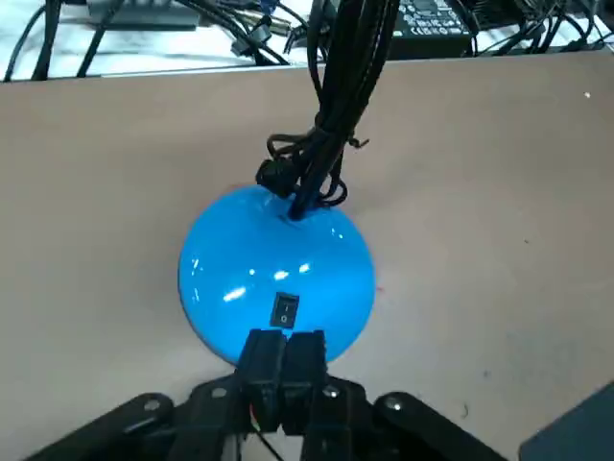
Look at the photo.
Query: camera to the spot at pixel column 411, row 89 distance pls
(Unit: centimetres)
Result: 40.4 cm
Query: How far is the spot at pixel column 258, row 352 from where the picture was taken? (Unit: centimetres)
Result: 12.5 cm
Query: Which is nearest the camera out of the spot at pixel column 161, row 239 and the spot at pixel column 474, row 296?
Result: The spot at pixel column 161, row 239
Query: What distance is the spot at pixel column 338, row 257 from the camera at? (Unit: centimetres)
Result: 27.8 cm
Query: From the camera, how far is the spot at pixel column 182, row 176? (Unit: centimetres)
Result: 28.2 cm
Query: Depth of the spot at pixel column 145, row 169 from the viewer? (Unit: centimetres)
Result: 27.6 cm
